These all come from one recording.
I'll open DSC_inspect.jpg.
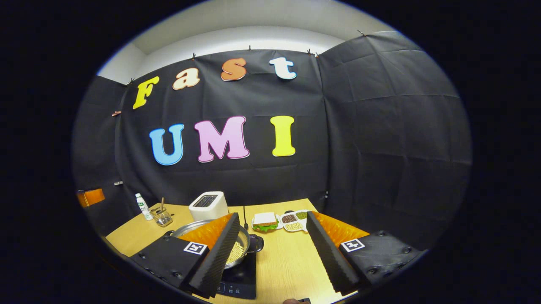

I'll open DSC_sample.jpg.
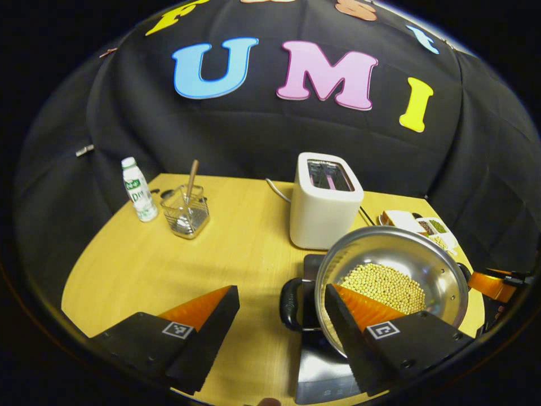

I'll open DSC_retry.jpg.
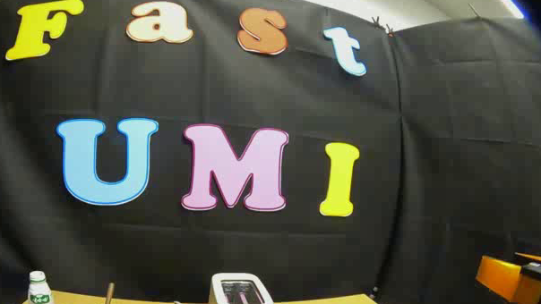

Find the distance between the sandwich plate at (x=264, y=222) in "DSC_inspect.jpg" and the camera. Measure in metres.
about 0.518 meters

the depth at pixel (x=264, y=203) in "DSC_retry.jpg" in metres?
about 0.983 meters

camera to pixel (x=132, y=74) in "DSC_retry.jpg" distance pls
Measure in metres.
about 0.888 meters

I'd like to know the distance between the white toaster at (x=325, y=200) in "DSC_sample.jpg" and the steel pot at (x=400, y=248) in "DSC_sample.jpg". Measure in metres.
about 0.183 meters

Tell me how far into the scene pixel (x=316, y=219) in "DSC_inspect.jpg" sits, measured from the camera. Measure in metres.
about 0.116 meters

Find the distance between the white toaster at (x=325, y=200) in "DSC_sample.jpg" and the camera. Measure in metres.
about 0.310 meters

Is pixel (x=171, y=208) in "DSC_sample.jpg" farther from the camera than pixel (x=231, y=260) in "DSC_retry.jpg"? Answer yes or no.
no

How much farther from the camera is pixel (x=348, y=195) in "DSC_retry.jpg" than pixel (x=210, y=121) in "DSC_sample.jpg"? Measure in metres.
0.551 meters

